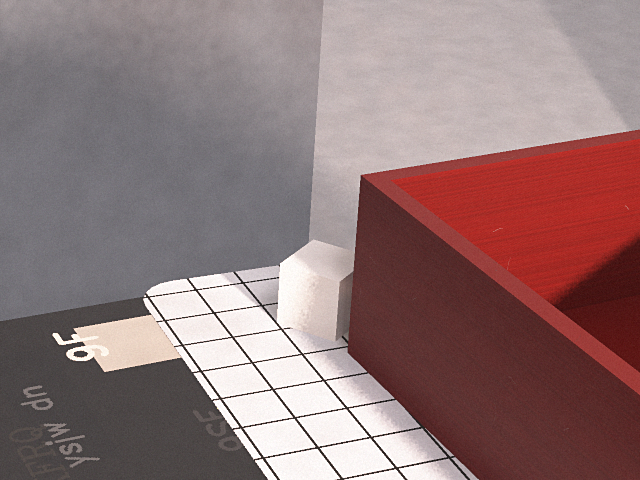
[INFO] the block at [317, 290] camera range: 66.6 centimeters
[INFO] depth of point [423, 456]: 60.1 centimeters
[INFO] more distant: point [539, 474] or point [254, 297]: point [254, 297]
